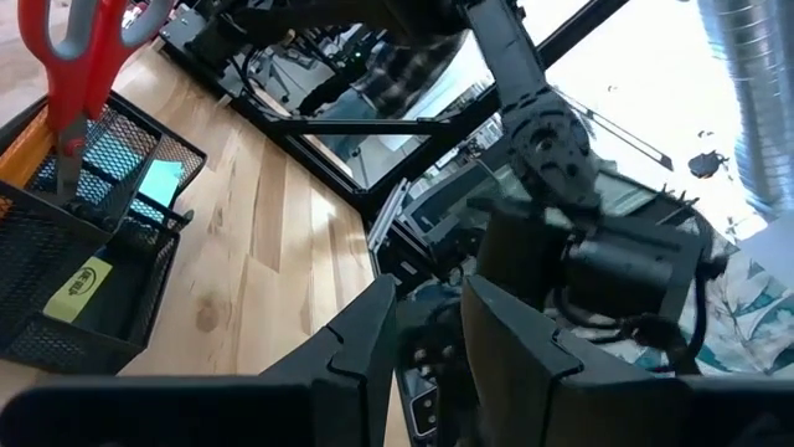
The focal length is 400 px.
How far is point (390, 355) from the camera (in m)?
0.08
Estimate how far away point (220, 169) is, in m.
0.48
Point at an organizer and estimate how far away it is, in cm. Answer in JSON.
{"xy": [122, 143], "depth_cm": 24.4}
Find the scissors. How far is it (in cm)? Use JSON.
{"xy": [83, 61], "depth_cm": 18.7}
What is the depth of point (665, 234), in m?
0.27
